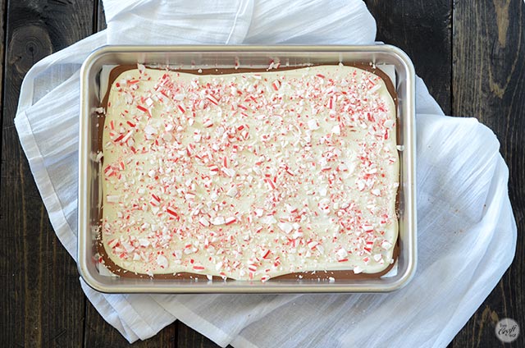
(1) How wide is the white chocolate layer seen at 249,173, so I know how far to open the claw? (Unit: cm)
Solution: 20.0 cm
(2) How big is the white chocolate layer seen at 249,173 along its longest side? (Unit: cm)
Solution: 29.0 cm
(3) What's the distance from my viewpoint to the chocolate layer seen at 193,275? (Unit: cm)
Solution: 86.9 cm
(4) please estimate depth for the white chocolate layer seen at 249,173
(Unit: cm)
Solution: 87.7 cm
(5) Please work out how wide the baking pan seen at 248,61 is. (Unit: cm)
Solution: 23.9 cm
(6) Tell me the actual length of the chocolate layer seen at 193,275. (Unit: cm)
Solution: 30.6 cm
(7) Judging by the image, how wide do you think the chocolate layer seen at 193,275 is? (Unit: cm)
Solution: 20.9 cm
